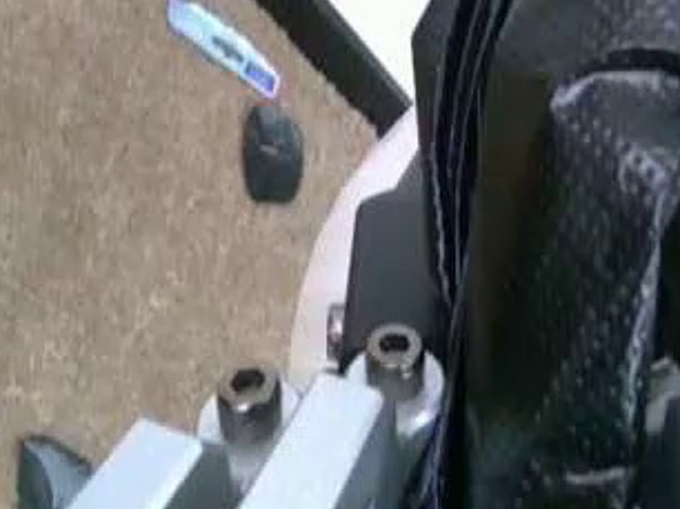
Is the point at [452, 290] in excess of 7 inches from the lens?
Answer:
No.
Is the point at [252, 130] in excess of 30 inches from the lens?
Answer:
No.
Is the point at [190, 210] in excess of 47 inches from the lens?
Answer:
No.
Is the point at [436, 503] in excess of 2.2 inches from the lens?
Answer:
Yes.
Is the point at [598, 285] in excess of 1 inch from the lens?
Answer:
Yes.
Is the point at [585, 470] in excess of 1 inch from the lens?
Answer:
Yes.
